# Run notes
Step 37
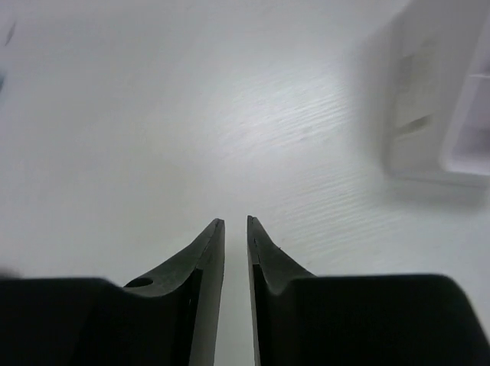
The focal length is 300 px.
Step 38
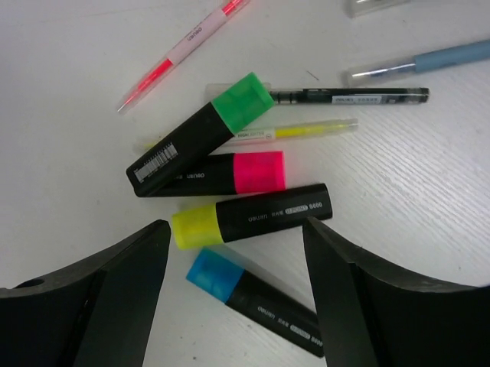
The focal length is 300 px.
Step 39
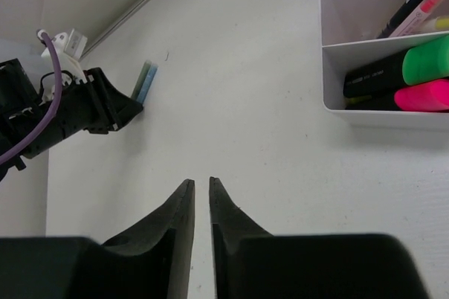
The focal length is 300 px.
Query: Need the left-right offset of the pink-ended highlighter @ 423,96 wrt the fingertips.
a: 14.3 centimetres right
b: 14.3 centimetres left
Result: a: 14.3 centimetres right
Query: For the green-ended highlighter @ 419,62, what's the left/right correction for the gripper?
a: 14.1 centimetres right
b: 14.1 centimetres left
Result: a: 14.1 centimetres right
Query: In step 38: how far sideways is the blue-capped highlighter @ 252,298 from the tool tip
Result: 0.9 centimetres right
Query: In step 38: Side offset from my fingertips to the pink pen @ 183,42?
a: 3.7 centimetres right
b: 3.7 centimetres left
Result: b: 3.7 centimetres left
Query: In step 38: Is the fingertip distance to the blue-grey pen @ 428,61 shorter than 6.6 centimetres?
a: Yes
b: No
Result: b: No
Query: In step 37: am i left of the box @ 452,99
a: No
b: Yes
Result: b: Yes
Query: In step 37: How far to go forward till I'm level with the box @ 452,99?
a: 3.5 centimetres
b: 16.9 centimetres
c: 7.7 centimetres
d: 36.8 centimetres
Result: c: 7.7 centimetres
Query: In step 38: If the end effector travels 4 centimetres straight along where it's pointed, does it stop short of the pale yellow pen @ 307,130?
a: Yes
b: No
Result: a: Yes
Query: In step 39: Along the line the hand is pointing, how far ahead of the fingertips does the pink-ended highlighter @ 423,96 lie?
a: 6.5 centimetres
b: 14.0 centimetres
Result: a: 6.5 centimetres
